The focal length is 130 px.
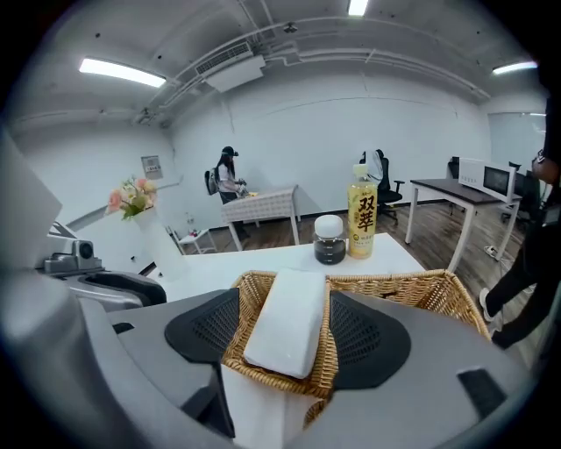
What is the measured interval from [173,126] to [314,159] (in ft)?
11.090

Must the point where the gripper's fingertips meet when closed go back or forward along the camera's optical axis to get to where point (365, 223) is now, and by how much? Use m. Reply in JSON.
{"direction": "forward", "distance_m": 0.140}

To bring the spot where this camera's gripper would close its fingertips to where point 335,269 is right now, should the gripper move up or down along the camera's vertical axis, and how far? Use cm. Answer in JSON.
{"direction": "down", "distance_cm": 4.6}

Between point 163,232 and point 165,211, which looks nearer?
point 163,232

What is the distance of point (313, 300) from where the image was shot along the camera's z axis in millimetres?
114

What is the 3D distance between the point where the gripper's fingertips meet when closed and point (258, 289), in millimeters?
115

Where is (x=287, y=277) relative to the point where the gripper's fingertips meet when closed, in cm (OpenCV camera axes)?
(1.4, 0.4, 3.5)

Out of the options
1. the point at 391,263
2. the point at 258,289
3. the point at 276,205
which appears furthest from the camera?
the point at 276,205

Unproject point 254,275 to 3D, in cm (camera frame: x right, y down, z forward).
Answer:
(-4.2, 7.8, 19.9)

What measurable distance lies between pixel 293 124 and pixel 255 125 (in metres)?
0.687

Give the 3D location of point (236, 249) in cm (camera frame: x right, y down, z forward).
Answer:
(-72.1, 37.2, 204.0)

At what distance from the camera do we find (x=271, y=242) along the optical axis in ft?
6.711

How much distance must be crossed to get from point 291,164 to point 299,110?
99.0 cm

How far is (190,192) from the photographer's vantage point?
2.751 meters

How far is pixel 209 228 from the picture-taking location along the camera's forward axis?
306.3cm

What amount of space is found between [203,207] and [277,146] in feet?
6.987

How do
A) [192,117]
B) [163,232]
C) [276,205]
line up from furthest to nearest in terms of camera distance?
1. [192,117]
2. [276,205]
3. [163,232]

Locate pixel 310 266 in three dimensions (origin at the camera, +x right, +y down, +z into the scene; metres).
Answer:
(0.073, 0.099, 0.315)

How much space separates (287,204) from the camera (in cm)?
152.6

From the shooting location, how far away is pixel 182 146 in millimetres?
2346

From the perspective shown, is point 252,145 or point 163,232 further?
point 252,145

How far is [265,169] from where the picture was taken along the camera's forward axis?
2.352 meters

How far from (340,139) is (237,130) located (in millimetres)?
1880

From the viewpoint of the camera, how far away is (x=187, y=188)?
2.724m

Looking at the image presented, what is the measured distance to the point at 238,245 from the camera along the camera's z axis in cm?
195.8

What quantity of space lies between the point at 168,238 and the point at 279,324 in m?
0.446

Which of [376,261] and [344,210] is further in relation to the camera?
[344,210]
